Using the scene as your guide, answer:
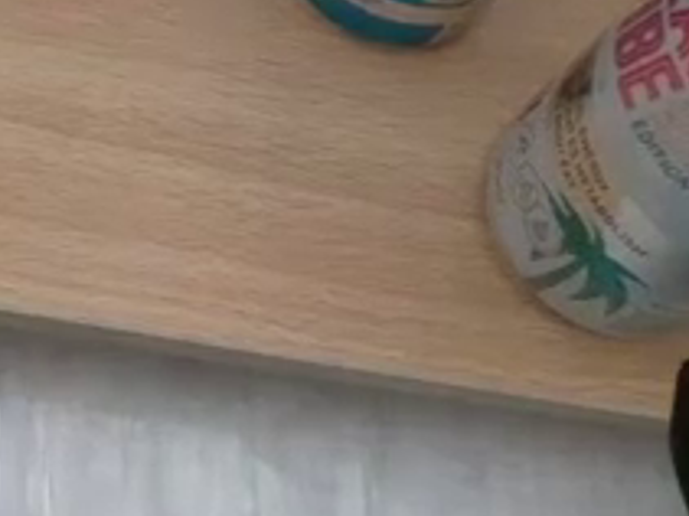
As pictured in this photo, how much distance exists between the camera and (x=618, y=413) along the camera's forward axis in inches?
8.92

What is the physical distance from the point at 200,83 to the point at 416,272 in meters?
0.059

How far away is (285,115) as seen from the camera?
0.223 meters

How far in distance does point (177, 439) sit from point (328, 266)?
0.193 feet

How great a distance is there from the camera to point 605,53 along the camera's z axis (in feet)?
0.617

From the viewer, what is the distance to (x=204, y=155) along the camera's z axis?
21.4cm

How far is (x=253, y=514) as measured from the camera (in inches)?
9.49

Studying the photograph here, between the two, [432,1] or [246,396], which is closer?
[432,1]

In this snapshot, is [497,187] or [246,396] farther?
[246,396]

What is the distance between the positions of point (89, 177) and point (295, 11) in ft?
0.199

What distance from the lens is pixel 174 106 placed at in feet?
0.707

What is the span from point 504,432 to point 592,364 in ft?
0.155

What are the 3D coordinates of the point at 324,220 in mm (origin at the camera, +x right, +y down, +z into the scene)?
(-5, -8, 218)

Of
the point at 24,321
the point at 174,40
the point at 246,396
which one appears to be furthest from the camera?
the point at 246,396

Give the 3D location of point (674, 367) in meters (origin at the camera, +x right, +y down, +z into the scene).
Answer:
(0.069, 0.023, 0.233)

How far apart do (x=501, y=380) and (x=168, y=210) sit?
2.98 inches

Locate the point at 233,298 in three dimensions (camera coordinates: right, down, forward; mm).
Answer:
(-22, 8, 207)

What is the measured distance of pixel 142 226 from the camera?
0.674ft

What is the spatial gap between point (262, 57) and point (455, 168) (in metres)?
0.048

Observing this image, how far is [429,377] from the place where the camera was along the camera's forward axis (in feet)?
0.705

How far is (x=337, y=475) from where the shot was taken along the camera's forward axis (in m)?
0.250

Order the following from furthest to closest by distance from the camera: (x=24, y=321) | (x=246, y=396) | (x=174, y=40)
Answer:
(x=246, y=396)
(x=174, y=40)
(x=24, y=321)
